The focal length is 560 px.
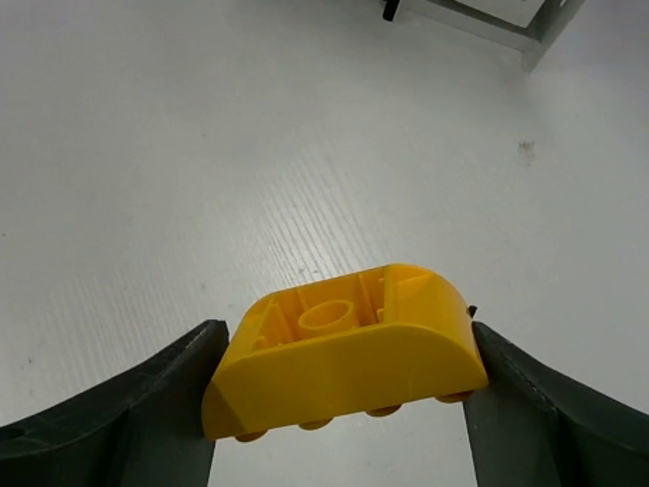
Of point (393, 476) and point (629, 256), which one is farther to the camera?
point (629, 256)

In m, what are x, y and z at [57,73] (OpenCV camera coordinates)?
(-0.156, -0.099, 0.328)

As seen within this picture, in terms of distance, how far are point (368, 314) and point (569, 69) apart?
351 millimetres

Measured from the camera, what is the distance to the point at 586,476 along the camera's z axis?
2.63 inches

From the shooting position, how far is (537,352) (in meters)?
0.308

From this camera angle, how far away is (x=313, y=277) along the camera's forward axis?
0.303 m

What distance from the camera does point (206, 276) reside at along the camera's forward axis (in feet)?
0.962

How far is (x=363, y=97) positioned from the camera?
1.182 ft

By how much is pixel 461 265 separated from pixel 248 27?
0.678ft

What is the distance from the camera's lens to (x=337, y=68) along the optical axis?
36.7cm

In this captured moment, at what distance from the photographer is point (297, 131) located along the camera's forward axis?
34.1 cm

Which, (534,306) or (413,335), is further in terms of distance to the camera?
(534,306)

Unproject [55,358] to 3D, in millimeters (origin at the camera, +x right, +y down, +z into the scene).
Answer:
(-127, 55, 264)

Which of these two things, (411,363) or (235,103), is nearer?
(411,363)

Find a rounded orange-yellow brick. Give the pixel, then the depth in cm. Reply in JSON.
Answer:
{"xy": [341, 368], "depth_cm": 11.4}

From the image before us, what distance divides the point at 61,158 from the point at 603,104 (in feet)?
1.187

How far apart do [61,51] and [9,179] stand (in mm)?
90

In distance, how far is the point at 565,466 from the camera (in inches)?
2.90
